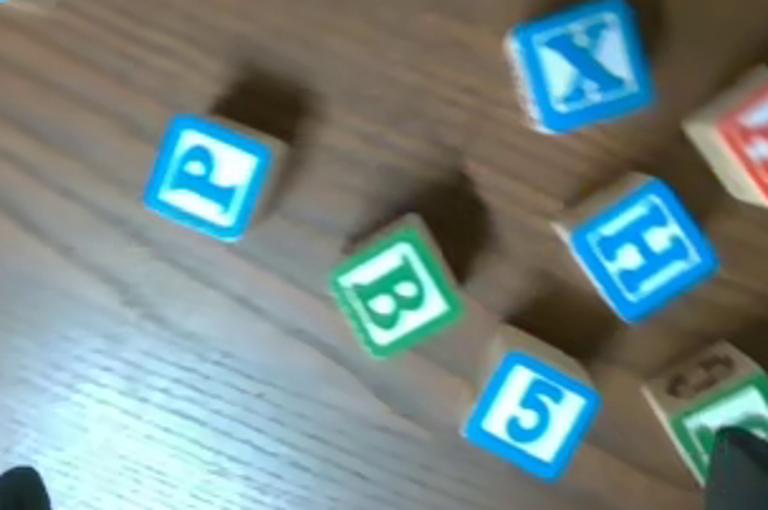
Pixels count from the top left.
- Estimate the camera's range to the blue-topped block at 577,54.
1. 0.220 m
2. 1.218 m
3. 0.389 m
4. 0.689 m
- 1
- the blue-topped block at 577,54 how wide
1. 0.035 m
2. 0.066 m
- 1
